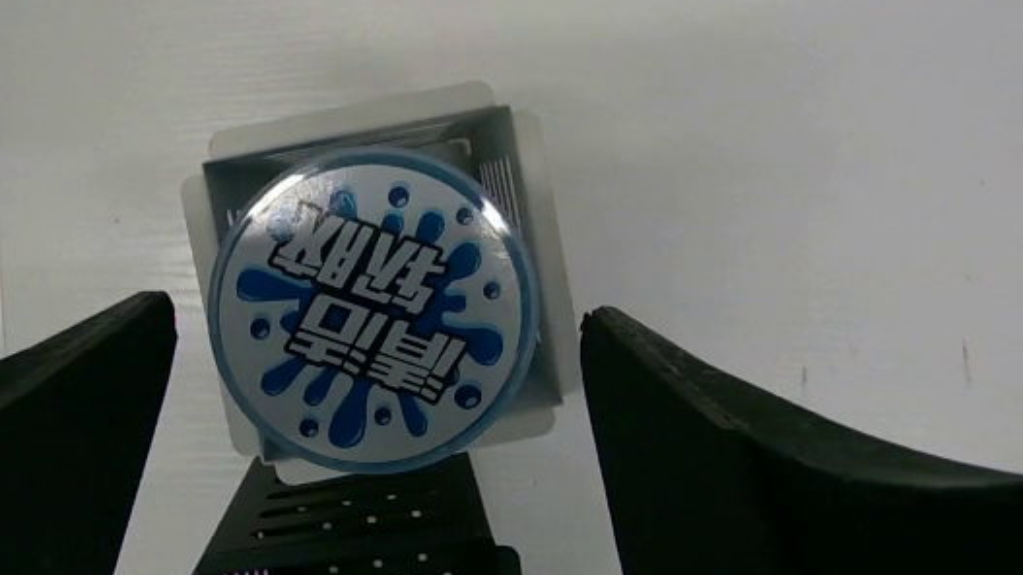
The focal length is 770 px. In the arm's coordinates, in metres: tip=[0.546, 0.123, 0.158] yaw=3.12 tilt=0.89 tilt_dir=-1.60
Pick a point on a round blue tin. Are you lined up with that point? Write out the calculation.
Round blue tin: at (371, 307)
Going straight down, the gripper lands at: (372, 317)
Offset right in the image ~ 0.000 m
Offset up in the image ~ 0.002 m
Image right, in the arm's axes = (cos(yaw), sin(yaw)) = (cos(3.12), sin(3.12)) = (-1.000, 0.022)
Image up, in the arm's axes = (-sin(yaw), cos(yaw)) = (-0.022, -1.000)
Move = offset right * image right + offset up * image up = 0.000 * (-1.000, 0.022) + 0.002 * (-0.022, -1.000) = (0.000, -0.002) m
Target = tip + move = (0.546, 0.123) + (0.000, -0.002) = (0.546, 0.121) m
Length of the move = sqrt(0.000**2 + (-0.002)**2) = 0.002 m
Lined up (within 0.02 m)? 0.002 < 0.02, so yes
